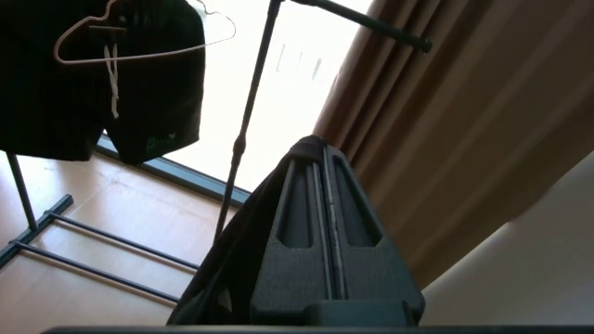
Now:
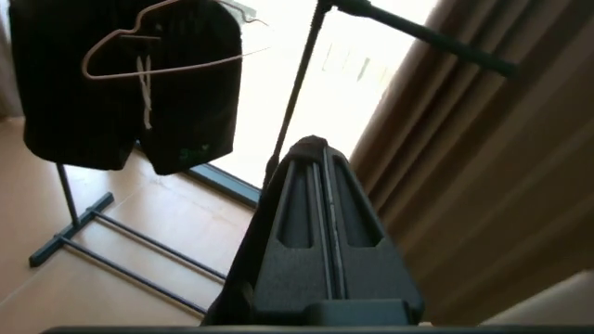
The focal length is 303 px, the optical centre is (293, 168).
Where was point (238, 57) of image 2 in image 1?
[202, 46]
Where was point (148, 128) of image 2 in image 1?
[116, 117]
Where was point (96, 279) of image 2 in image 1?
[61, 281]
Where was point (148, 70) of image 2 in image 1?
[115, 56]
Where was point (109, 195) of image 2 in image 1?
[68, 197]
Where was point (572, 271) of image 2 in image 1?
[498, 224]
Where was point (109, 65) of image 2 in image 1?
[76, 53]
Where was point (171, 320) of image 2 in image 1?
[144, 312]
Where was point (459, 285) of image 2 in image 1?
[412, 250]
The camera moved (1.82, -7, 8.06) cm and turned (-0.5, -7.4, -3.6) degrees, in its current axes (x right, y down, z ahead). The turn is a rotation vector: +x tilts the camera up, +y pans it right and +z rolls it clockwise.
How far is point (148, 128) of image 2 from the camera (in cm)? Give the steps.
In image 1: (116, 117)
Lens distortion: small
With the camera's turn undone = (116, 117) rotated by (0.5, 7.4, 3.6) degrees = (168, 108)
Parallax in x = 168 - 148 = 20 px
Pixels from centre = 168 - 293 = -125 px
Depth = (focal length × move right - pixels from centre × move ahead) / parallax = (303 × 1.82 - (-125) × 8.06) / 20 = (551.46 - (-1007.5)) / 20 = 1558.96 / 20 = 77.9 cm
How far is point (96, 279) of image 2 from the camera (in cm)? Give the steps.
In image 1: (61, 281)
Lens distortion: small
With the camera's turn undone = (61, 281) rotated by (0.5, 7.4, 3.6) degrees = (113, 256)
Parallax in y = 256 - 279 = -23 px
Pixels from centre = 256 - 168 = 88 px
Depth = (focal length × move down - pixels from centre × move ahead) / parallax = (303 × (-7) - 88 × 8.06) / (-23) = (-2121 - 709.28) / (-23) = -2830.28 / (-23) = 123.1 cm
